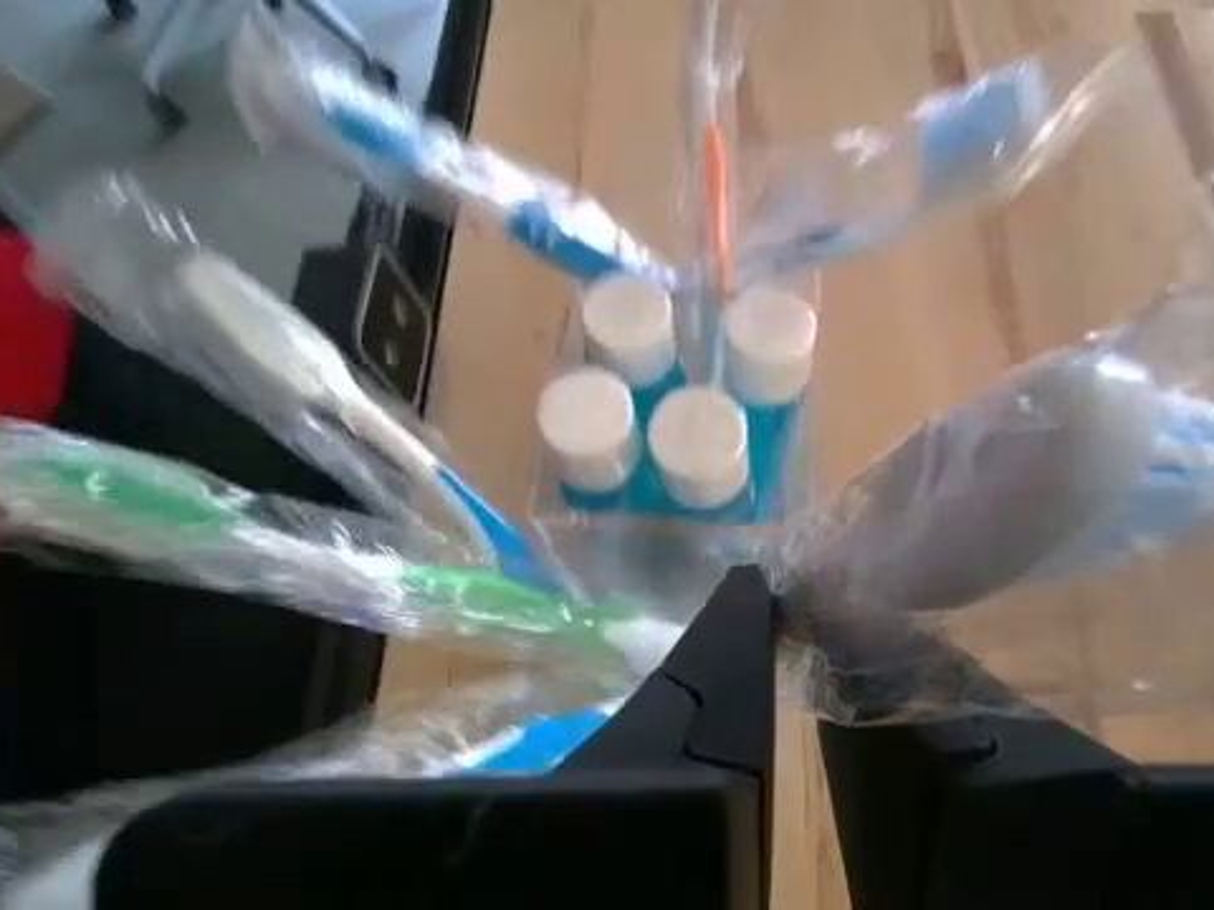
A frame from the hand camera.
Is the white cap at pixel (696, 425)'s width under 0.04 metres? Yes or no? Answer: Yes
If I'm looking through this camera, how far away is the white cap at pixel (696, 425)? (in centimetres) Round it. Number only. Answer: 18
